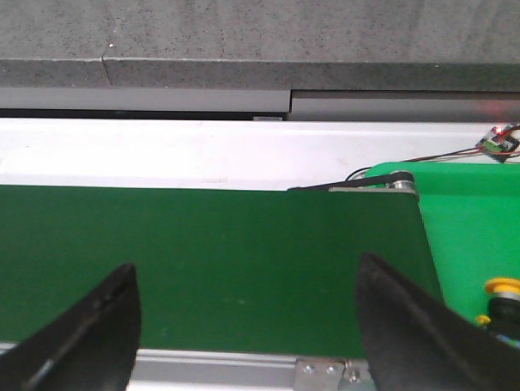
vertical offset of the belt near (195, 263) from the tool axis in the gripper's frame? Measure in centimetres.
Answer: down: 11.6 cm
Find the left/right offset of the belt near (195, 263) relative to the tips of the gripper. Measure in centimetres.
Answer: left: 4.3 cm
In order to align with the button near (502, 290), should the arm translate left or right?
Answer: right
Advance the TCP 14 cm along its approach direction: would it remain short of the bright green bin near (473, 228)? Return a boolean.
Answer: true
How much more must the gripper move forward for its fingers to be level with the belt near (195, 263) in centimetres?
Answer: 19.7 cm
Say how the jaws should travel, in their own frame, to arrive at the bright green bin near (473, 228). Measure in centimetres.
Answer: right: 22.8 cm / down: 13.1 cm / forward: 28.9 cm
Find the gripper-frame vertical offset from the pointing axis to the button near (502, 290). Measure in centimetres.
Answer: down: 14.6 cm
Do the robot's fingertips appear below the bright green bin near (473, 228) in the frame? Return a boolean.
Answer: true
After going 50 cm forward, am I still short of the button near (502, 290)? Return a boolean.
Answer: false
